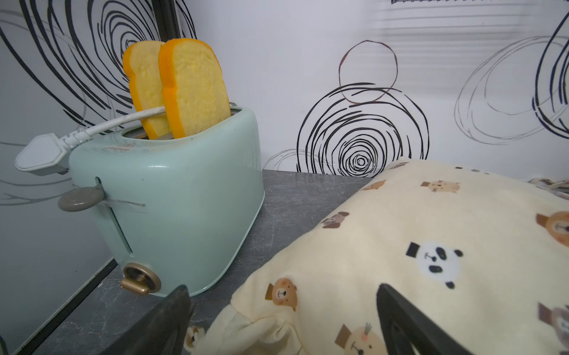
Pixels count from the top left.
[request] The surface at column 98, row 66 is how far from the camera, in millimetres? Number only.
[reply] 287
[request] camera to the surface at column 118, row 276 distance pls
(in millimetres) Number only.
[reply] 256
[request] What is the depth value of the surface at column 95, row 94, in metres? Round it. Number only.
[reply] 0.29
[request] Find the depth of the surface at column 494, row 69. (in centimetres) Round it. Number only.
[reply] 37
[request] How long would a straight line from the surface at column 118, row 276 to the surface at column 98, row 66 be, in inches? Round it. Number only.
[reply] 11
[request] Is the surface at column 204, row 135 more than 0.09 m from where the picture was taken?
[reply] Yes.
